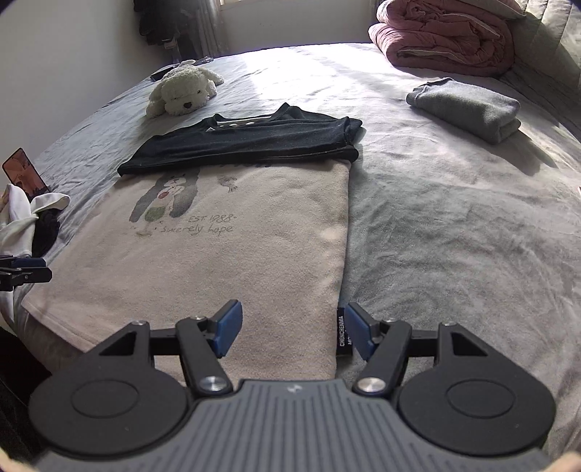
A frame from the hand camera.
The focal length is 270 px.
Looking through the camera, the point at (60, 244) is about 30.6 centimeters away.
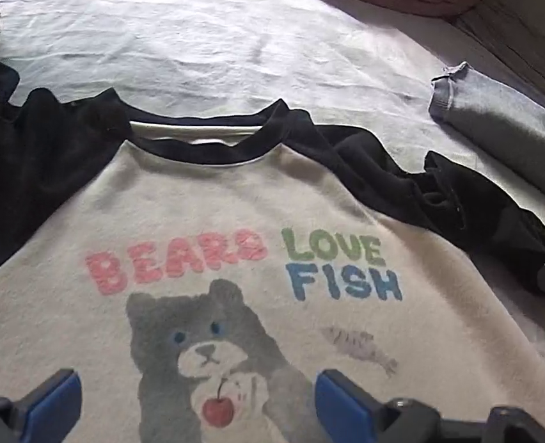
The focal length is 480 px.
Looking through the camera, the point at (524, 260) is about 36.4 centimeters away.
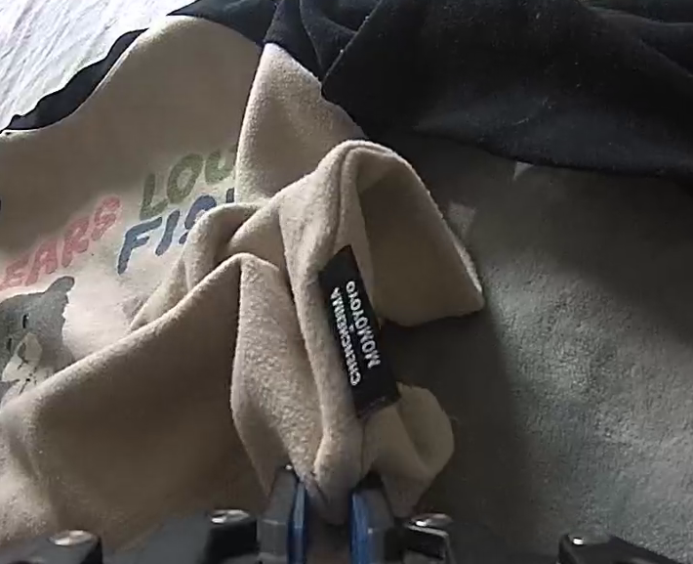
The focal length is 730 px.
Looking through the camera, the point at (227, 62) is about 32.0 centimeters away.
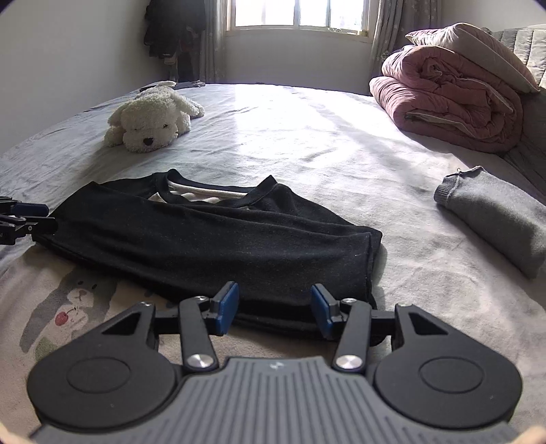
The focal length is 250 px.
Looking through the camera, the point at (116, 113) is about 41.3 centimeters away.
